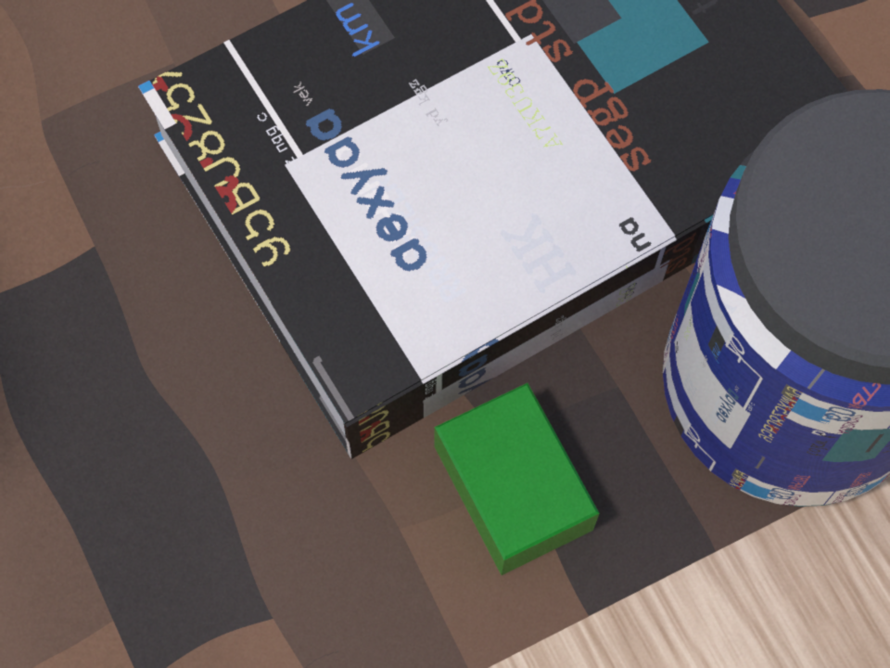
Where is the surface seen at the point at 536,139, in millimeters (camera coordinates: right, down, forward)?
(27, -58, 497)

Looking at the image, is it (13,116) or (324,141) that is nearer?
(324,141)

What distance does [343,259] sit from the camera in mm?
483

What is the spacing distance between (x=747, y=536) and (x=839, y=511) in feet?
0.093

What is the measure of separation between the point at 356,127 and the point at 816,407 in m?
0.167

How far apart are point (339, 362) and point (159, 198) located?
0.095m

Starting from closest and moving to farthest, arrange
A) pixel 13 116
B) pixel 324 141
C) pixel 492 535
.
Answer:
1. pixel 492 535
2. pixel 324 141
3. pixel 13 116

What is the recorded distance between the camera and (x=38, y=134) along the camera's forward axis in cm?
53.2

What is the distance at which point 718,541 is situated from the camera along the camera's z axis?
487 mm

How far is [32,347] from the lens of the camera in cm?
50.7

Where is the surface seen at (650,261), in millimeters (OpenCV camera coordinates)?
(60, -21, 491)

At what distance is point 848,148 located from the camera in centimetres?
40.2

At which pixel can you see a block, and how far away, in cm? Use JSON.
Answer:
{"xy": [514, 479], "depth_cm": 47.2}

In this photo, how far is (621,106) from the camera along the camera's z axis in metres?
0.502

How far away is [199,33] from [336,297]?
121 mm

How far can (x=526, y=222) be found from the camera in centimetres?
48.8

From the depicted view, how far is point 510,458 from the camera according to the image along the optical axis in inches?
18.66

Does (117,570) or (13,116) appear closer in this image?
(117,570)
